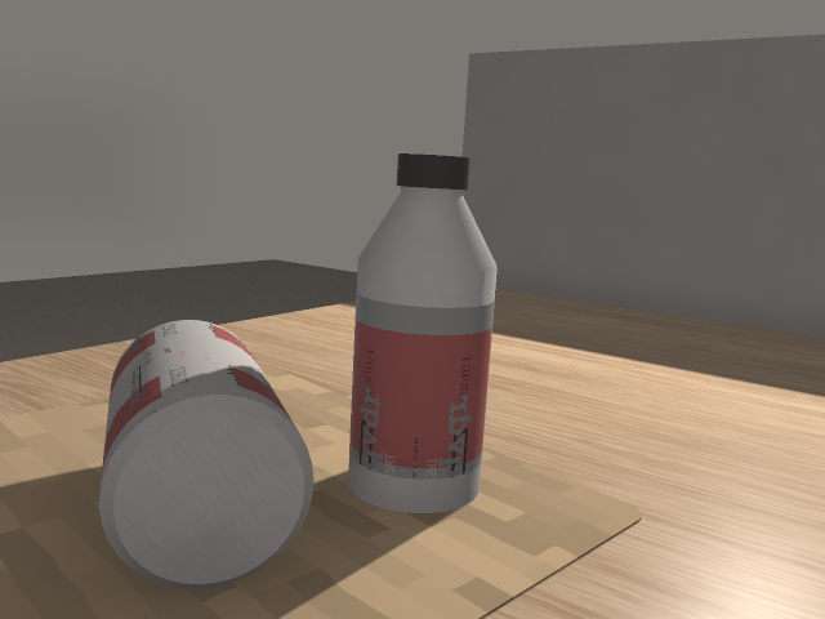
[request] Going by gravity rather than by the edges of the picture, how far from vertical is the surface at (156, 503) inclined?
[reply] approximately 0 deg
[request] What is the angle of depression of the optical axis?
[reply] approximately 11 deg
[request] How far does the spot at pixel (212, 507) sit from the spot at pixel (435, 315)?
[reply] approximately 10.8 cm
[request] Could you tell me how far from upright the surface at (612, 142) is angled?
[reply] approximately 0 deg
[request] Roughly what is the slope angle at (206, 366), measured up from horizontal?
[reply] approximately 2 deg
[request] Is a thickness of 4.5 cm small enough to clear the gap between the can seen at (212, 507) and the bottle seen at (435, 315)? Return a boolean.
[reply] false
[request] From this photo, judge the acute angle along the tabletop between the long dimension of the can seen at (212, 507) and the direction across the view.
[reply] approximately 69 deg
